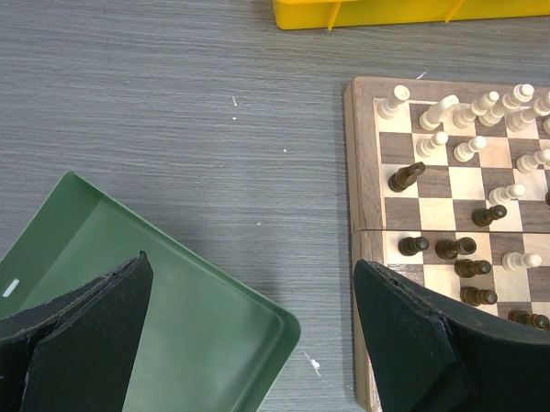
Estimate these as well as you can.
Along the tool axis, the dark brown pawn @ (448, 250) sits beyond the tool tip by 0.082 metres.
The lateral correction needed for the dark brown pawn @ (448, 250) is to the right.
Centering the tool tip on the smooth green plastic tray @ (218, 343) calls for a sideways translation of 0.032 metres left.
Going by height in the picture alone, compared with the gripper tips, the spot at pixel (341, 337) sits lower.
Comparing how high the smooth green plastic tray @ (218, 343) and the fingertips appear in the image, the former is lower.
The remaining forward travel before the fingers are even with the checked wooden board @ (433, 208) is 0.120 metres.
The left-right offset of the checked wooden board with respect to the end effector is 0.150 metres right.
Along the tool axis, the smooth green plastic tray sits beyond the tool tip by 0.029 metres.
